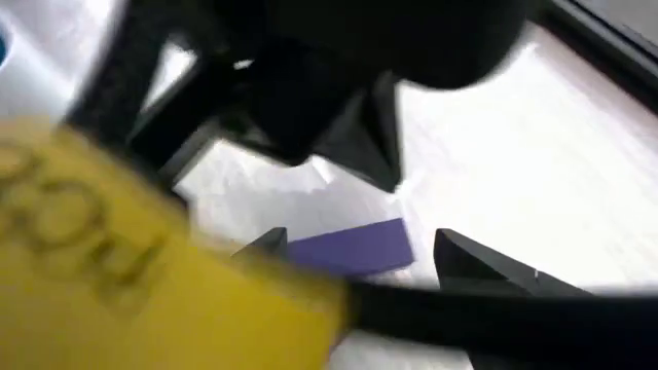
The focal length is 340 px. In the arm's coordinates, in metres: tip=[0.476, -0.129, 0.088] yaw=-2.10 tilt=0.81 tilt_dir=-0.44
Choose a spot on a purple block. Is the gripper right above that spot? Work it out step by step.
Purple block: pixel (352, 247)
Spot straight below the gripper: (362, 286)
Gap right in the picture: about -0.005 m
Gap up in the picture: about 0.021 m
Picture right, in the arm's axes = (cos(yaw), sin(yaw)) = (cos(-2.10), sin(-2.10)) = (-0.505, -0.863)
Picture up, in the arm's axes = (-sin(yaw), cos(yaw)) = (0.863, -0.505)
Move = gap right * picture right + gap up * picture up = -0.005 * (-0.505, -0.863) + 0.021 * (0.863, -0.505) = (0.021, -0.006) m
Target = tip + move = (0.476, -0.129) + (0.021, -0.006) = (0.497, -0.135) m
Distance to move = sqrt(0.021^2 + (-0.006)^2) = 0.022 m
Lined up (within 0.02 m)? 0.022 >= 0.02, so no
